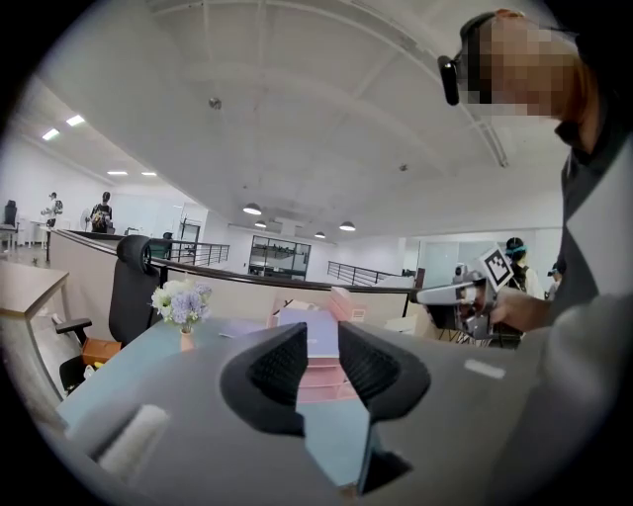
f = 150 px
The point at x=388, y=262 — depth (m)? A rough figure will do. 4.8 m.
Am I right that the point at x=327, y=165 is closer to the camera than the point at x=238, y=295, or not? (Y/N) N.
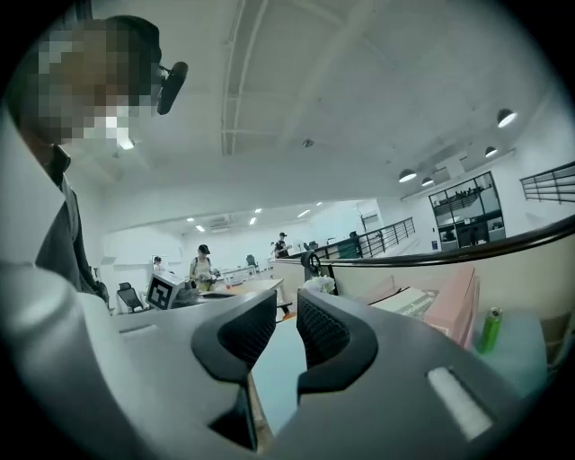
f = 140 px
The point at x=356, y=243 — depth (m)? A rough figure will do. 3.4 m.
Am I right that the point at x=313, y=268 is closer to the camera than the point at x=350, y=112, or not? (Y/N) Y.
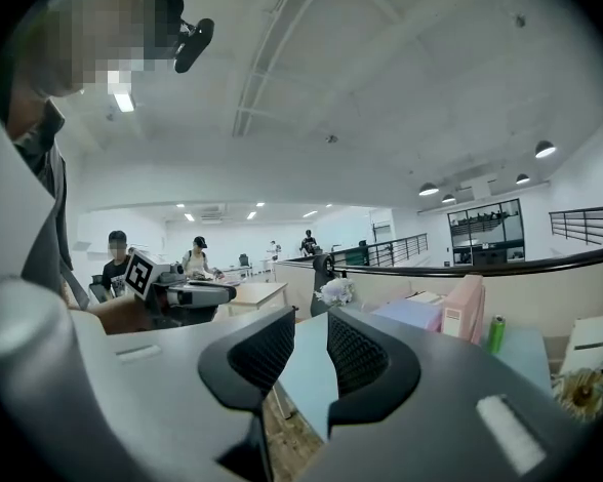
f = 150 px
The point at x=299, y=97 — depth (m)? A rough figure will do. 1.8 m.
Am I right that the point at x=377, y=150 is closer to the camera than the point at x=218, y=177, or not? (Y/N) N.
